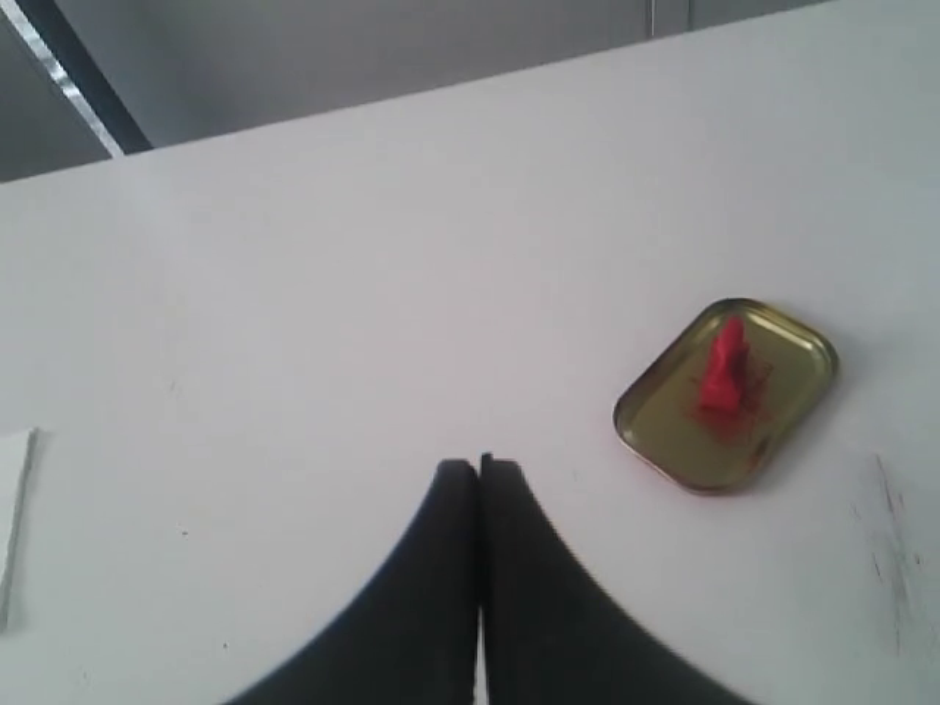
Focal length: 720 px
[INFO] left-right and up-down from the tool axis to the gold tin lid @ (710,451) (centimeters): 13.4 right, then 14.1 down
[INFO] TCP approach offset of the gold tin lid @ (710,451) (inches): 10.1
